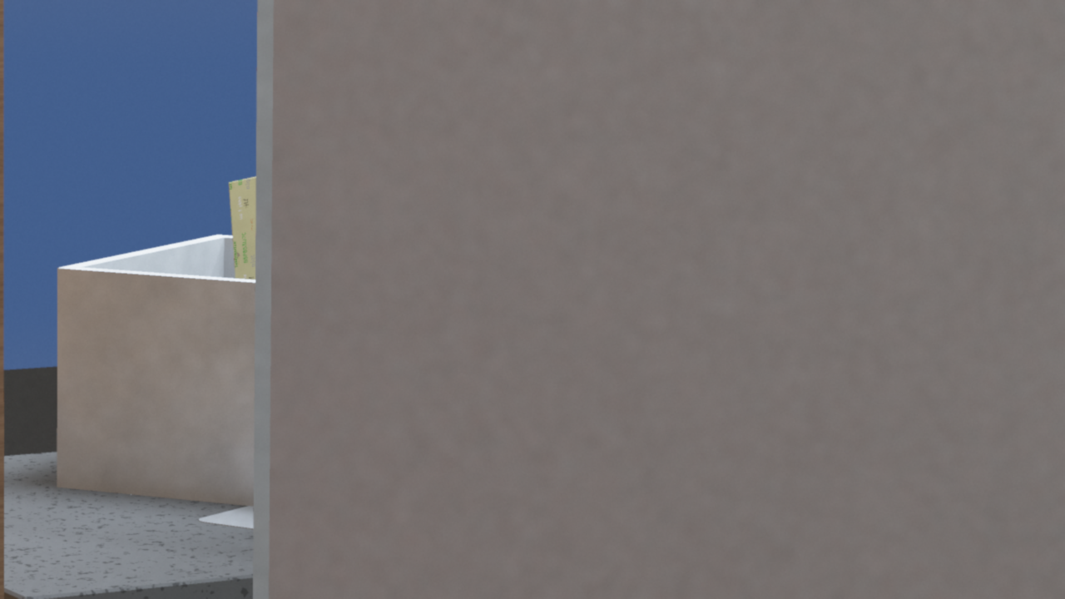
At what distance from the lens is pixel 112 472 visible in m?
3.069

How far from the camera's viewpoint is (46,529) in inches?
115.00

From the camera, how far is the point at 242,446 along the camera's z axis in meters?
3.021

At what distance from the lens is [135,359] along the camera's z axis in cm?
305.0

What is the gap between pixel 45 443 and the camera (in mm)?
6938

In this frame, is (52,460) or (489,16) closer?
(489,16)

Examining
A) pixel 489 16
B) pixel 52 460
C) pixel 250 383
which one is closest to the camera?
pixel 489 16

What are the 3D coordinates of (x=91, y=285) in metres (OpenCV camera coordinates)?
(-0.336, -0.010, 3.058)

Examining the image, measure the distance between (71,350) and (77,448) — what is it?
0.247 ft

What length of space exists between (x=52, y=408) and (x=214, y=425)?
4.338 m

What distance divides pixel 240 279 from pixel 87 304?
0.419ft

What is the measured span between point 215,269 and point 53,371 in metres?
4.538

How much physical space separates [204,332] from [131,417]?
0.094 meters

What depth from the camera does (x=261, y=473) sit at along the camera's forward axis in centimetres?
235.5

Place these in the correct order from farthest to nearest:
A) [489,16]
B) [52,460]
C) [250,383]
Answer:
[52,460]
[250,383]
[489,16]

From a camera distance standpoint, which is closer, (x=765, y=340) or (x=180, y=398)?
(x=765, y=340)

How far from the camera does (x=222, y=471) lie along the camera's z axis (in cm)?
303.0

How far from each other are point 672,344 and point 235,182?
2.294 feet

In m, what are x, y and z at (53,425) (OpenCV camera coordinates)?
(-0.850, 0.224, 7.124)

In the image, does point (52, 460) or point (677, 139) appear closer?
point (677, 139)

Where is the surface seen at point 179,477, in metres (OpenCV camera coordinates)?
(-0.268, 0.135, 3.046)

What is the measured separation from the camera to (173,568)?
2786mm

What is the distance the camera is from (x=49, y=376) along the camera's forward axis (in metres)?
7.699
